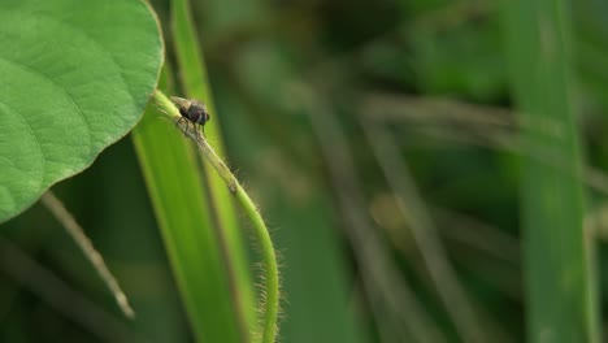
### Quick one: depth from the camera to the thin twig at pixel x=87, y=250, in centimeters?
22.4 cm

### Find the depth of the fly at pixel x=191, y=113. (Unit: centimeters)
20.0 cm

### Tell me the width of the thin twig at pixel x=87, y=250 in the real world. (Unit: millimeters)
2 mm

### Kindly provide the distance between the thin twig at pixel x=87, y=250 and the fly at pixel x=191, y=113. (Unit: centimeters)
3.5 cm

